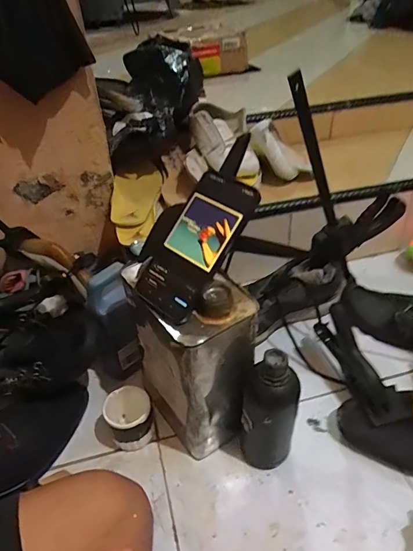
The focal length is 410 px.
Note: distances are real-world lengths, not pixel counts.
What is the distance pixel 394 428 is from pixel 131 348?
39.5cm

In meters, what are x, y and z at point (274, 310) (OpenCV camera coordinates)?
(0.113, 0.058, 0.687)

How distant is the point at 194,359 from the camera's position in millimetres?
422

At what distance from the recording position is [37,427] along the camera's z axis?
1.902 ft

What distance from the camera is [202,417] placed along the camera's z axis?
0.489 metres

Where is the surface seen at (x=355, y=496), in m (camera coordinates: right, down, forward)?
(0.186, 0.275, 0.511)

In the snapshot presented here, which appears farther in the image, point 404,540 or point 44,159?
point 44,159

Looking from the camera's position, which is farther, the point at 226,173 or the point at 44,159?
the point at 44,159

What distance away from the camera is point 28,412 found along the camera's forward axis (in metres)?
0.586

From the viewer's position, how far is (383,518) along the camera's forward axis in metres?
0.491

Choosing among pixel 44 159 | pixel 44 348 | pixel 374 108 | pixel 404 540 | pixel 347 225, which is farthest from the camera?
pixel 374 108

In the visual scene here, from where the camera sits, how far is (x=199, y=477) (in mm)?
543

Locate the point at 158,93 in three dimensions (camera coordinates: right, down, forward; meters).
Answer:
(-0.114, -0.433, 0.973)

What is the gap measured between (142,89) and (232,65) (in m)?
0.373

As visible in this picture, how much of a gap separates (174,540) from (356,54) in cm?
192.5

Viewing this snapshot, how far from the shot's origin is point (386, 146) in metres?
1.059

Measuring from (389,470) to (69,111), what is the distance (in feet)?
2.432

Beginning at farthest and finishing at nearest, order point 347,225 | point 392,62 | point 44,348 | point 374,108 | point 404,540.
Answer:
point 392,62
point 374,108
point 347,225
point 44,348
point 404,540

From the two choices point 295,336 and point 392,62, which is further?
point 392,62

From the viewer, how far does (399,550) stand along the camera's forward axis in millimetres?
467

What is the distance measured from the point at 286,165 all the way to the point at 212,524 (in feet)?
2.084

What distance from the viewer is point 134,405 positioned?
582mm

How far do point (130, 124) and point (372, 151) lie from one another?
628 millimetres
